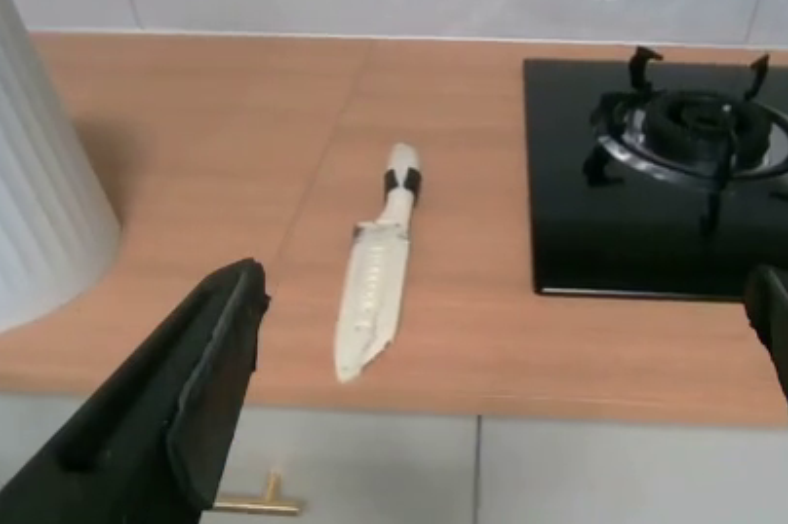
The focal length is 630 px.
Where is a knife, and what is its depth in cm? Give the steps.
Pixel: (375, 265)
Edge pixels: (349, 258), (407, 268)
Span in the image = sqrt((407 - 349)^2 + (268 - 258)^2) = 59 px
Physical span ≈ 4.4 cm
Depth = focal length * physical span / span in the image = 630 * 4.4 / 59 = 47.0 cm
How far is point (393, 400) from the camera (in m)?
0.41
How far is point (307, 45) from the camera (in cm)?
81.6
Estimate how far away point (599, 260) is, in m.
0.50
